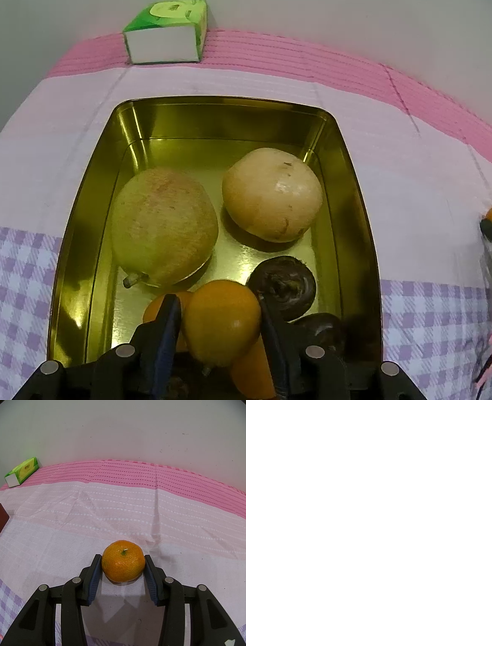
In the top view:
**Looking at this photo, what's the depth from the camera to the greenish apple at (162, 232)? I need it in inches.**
4.5 inches

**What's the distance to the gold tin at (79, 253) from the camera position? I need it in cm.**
12.7 centimetres

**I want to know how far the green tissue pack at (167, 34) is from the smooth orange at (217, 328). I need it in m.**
0.318 metres

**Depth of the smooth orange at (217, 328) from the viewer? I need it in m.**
0.087 metres

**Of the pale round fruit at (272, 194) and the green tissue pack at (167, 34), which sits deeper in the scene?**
the green tissue pack

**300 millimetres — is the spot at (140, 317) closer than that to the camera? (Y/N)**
Y

